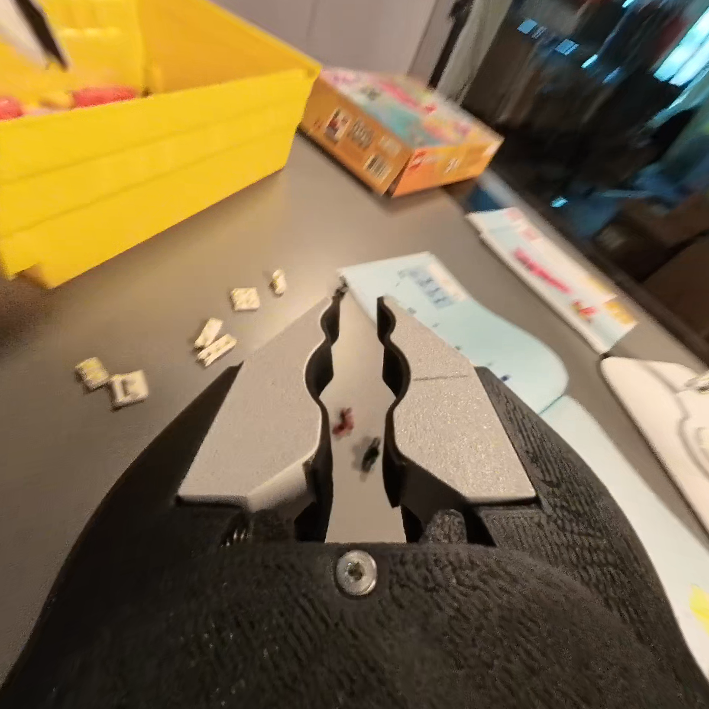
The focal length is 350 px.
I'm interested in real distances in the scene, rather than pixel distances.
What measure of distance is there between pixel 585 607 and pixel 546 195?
3606 millimetres

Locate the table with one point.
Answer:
(132, 445)

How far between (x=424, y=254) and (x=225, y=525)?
0.36 metres

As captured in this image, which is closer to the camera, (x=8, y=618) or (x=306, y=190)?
(x=8, y=618)

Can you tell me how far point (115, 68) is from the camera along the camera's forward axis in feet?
1.12

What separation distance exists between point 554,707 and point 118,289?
26.8 cm

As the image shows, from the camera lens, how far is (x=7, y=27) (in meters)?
0.15

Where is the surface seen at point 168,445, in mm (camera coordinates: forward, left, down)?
(76, 39, 19)

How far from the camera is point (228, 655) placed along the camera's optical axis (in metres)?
0.05

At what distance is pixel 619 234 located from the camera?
246.7 cm

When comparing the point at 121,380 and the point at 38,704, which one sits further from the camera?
the point at 121,380

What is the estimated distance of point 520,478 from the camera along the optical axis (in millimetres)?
68

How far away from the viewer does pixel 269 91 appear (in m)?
0.26

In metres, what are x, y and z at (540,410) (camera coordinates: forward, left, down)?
(0.287, -0.152, 0.044)

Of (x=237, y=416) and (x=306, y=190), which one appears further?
(x=306, y=190)

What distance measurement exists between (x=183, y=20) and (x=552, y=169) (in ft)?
13.51

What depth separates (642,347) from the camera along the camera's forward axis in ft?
1.36

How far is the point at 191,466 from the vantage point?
72mm
